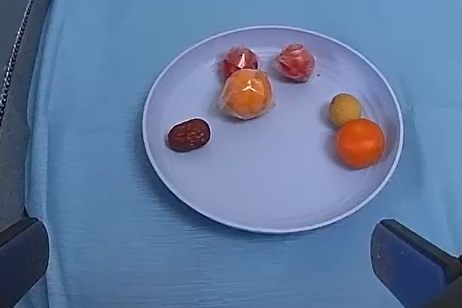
Which is the smaller physical object here, the pale blue plate seen at (269, 174) or the small orange seen at (359, 141)?
small orange

Which horizontal direction in the frame leads the pale blue plate seen at (269, 174) to the small orange seen at (359, 141)?
right

